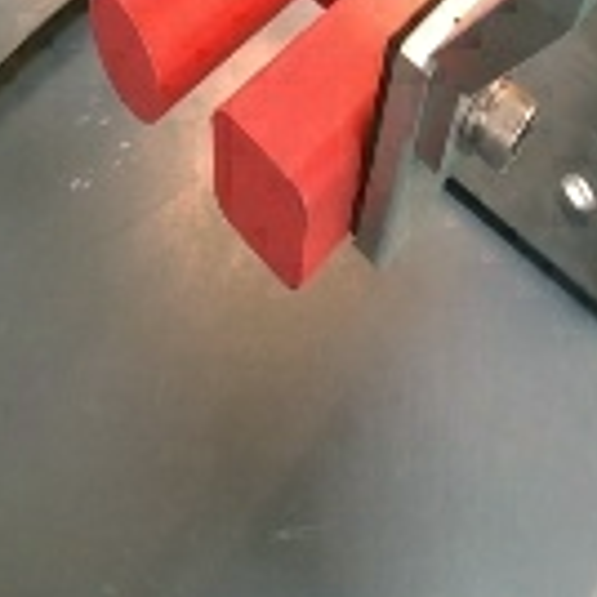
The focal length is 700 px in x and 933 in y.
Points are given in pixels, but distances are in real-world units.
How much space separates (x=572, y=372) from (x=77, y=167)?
18.5cm

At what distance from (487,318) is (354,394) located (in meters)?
0.054

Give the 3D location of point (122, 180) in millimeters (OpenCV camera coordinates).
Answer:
(-67, -34, 259)

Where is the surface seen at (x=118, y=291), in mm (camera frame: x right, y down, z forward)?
(-63, -2, 240)

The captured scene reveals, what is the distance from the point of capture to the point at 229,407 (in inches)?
9.00

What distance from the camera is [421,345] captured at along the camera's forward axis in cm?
24.6

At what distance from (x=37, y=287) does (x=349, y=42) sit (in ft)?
0.480

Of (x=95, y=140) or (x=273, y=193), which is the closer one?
(x=273, y=193)

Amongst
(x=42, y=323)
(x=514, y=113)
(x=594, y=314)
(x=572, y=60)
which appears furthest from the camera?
(x=572, y=60)

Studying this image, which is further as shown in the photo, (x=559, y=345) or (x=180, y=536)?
(x=559, y=345)

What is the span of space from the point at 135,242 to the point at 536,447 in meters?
0.144

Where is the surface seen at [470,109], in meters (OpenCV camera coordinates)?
(0.027, -0.023, 0.114)

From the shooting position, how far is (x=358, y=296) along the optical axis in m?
0.250

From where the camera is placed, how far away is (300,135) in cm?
12.8

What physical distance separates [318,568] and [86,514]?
0.070 metres

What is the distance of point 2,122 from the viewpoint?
0.264 m

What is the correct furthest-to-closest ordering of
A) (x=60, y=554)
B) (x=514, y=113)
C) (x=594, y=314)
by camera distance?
1. (x=594, y=314)
2. (x=60, y=554)
3. (x=514, y=113)

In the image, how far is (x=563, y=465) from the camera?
0.769 feet

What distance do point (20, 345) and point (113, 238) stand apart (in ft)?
0.144

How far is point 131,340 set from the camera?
0.233m

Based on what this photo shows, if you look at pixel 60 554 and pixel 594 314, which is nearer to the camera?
pixel 60 554

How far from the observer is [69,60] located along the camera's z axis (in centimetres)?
28.0

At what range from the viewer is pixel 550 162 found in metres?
0.274
